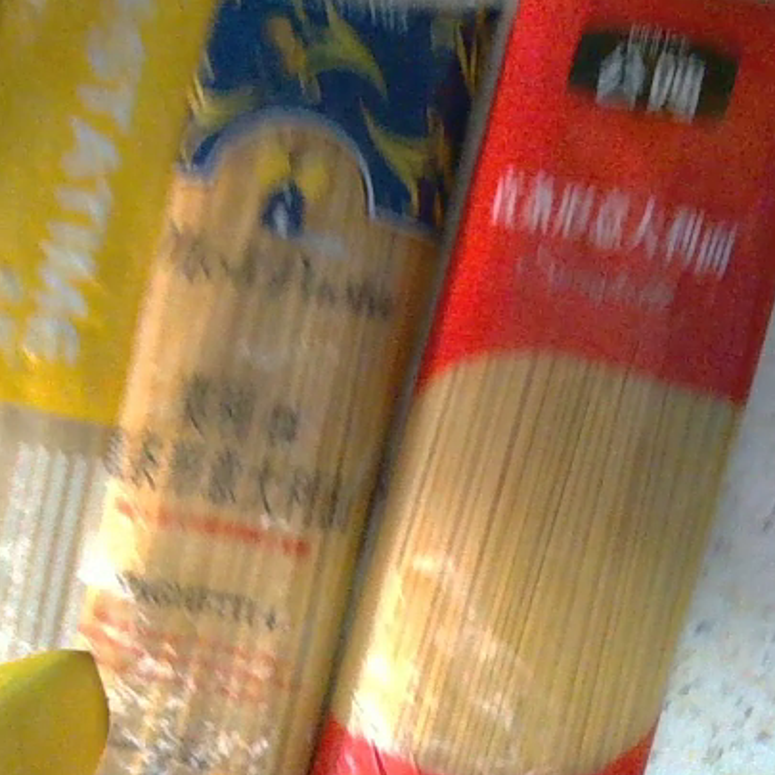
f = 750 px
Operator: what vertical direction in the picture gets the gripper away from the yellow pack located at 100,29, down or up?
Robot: down
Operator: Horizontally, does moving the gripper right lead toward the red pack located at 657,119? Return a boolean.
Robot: true
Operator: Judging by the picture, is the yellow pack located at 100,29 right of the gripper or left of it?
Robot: left
